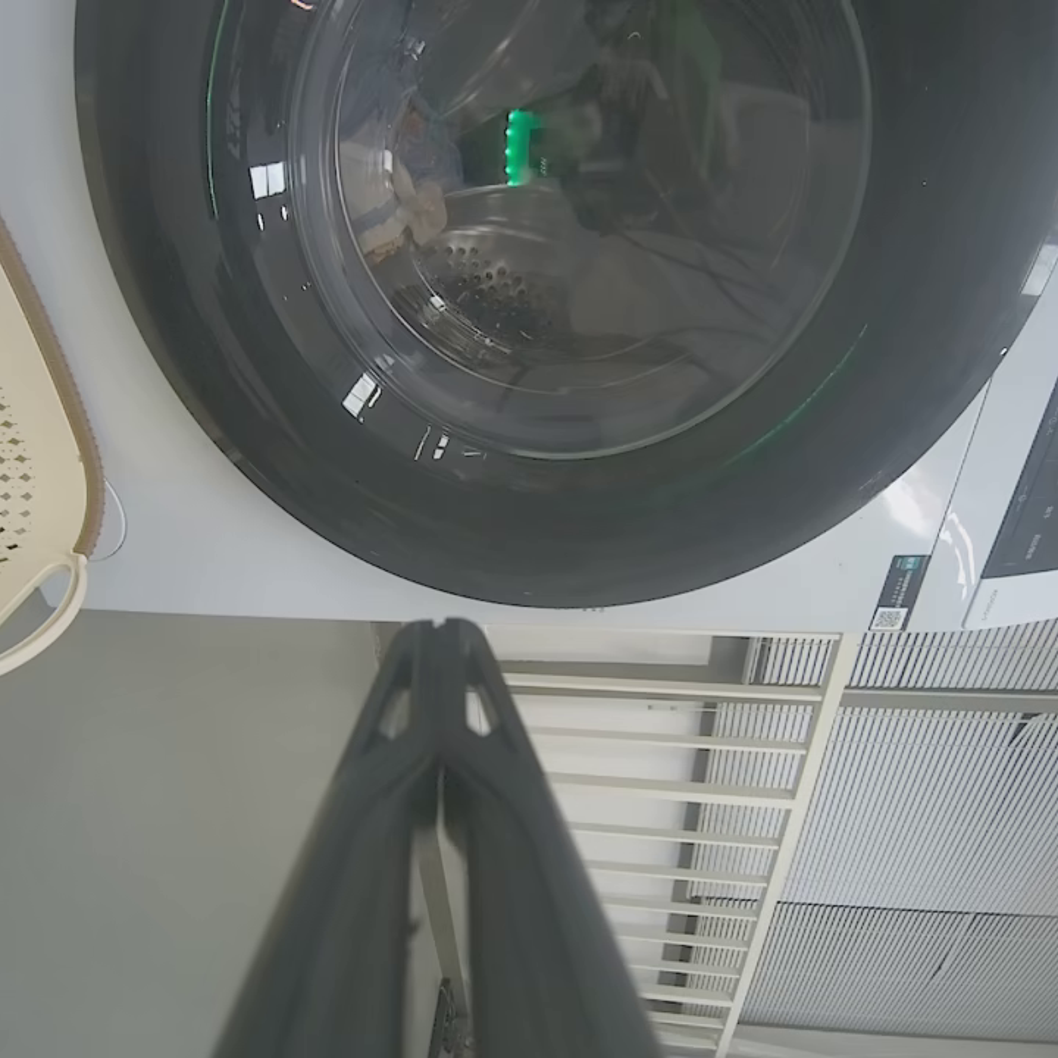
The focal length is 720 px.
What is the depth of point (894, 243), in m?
0.345
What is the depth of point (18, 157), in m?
0.392
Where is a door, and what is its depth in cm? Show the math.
Pixel: (929, 369)
Edges: (127, 304), (1026, 304)
Size in pixels = 1026 - 127 = 899 px
True size: about 45.4 cm
Depth = focal length * true size / size in pixels = 720 * 45.4 / 899 = 36.4 cm
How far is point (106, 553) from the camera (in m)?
0.547
